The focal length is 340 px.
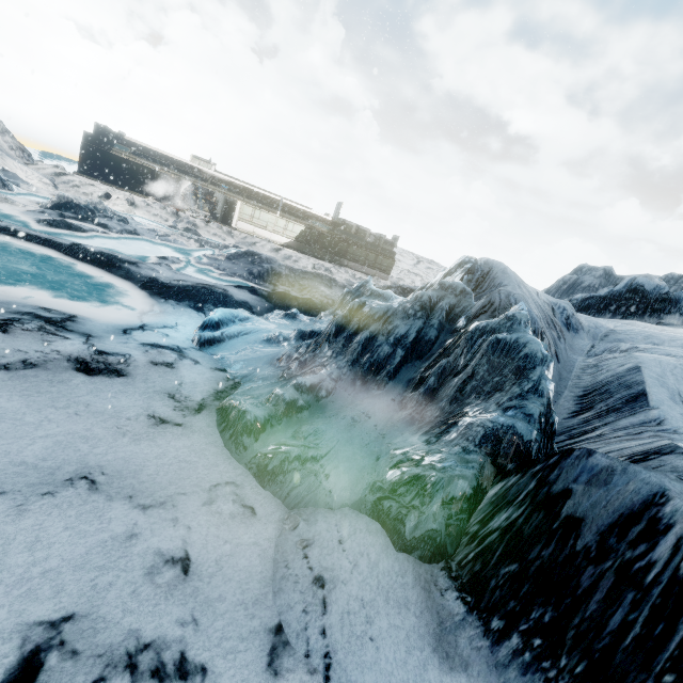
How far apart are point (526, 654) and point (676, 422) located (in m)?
3.96

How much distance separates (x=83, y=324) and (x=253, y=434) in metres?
6.06

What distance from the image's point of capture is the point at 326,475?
5688mm

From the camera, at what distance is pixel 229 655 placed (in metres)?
3.51

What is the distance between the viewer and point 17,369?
634 cm

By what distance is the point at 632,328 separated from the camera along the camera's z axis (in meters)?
11.0

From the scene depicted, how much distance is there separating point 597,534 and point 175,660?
4.44 meters

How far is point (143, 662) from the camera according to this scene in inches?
126

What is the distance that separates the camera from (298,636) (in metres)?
3.87

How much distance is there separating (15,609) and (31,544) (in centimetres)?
73

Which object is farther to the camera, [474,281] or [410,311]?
[474,281]

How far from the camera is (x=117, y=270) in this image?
13.7 meters

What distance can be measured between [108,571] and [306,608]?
2316 millimetres

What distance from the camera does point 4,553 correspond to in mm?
3689

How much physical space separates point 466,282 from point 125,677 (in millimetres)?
8945

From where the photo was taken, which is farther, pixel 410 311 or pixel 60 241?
pixel 60 241

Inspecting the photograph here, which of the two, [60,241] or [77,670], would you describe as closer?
[77,670]

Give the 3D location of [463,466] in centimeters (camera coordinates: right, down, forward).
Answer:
(173, 177, 482)

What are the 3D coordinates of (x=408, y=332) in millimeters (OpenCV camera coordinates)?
(1453, -198, 7441)

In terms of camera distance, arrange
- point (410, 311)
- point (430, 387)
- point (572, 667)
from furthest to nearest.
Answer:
1. point (410, 311)
2. point (430, 387)
3. point (572, 667)

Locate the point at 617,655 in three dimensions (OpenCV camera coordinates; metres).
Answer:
(2.58, 2.94, 3.20)

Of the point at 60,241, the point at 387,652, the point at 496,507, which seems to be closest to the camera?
the point at 387,652

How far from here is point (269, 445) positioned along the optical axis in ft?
20.5
